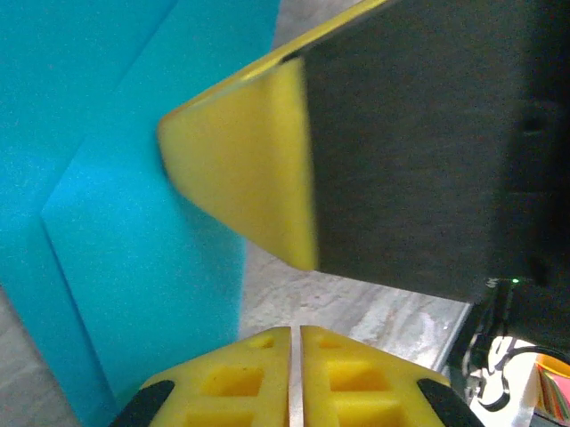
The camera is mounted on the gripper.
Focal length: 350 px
the paper @ (x=116, y=222) separation from fingertips: 5.4 centimetres
